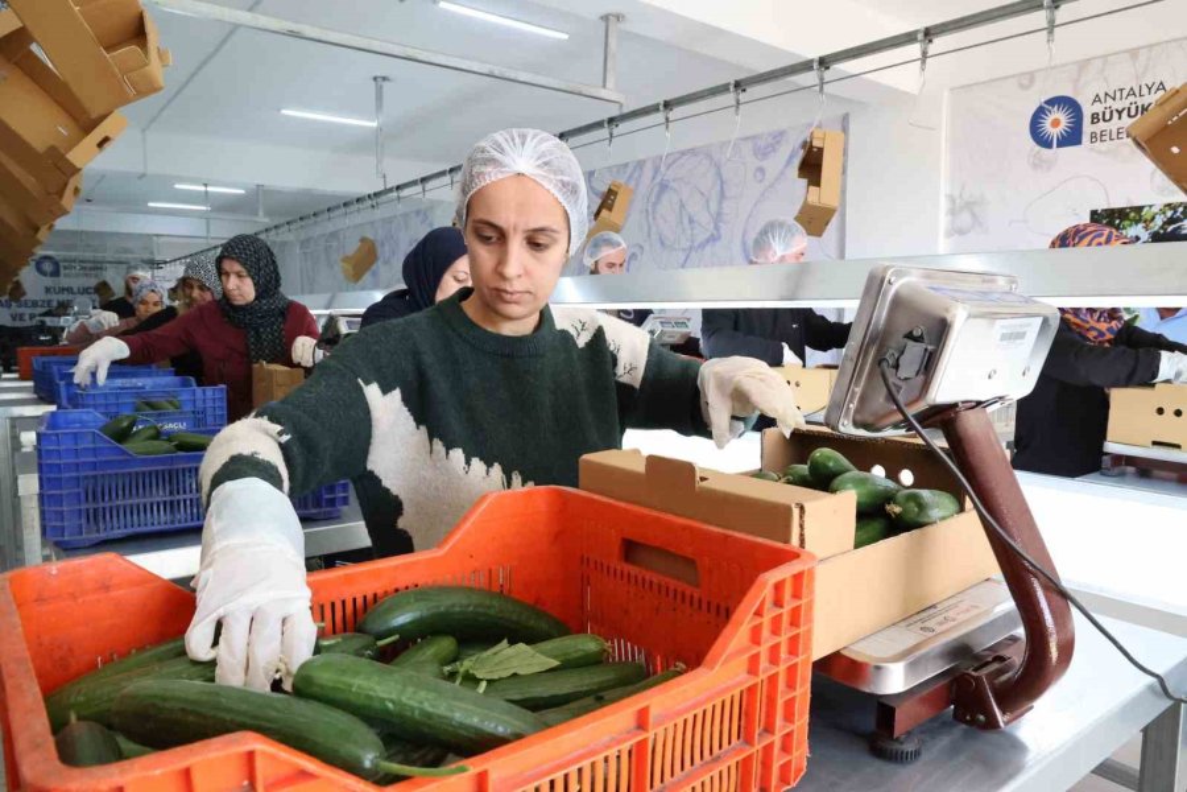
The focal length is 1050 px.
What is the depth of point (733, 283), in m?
1.467
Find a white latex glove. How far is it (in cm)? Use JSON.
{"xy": [252, 589], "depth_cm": 74.4}
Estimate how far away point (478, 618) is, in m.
0.878
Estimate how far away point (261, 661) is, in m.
0.744
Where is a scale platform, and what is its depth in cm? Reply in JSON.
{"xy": [926, 640], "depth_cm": 86.0}
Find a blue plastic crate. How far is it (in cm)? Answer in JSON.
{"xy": [127, 485], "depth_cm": 154.6}
